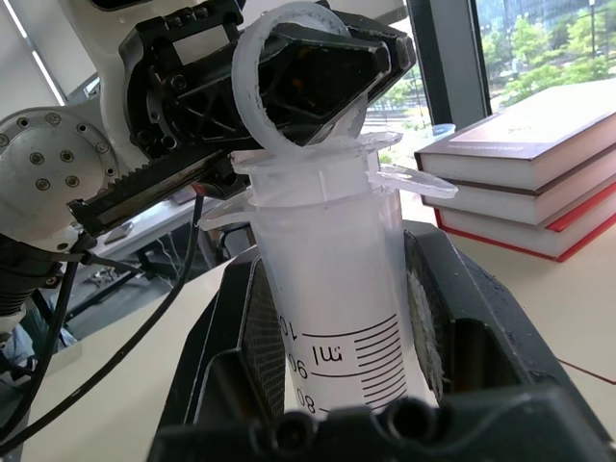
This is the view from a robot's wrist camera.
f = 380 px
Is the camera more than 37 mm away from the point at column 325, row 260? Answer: Yep.
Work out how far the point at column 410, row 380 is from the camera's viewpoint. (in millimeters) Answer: Around 90 mm.
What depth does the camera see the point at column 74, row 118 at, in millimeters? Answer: Around 182 mm.
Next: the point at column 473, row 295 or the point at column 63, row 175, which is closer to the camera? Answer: The point at column 473, row 295.
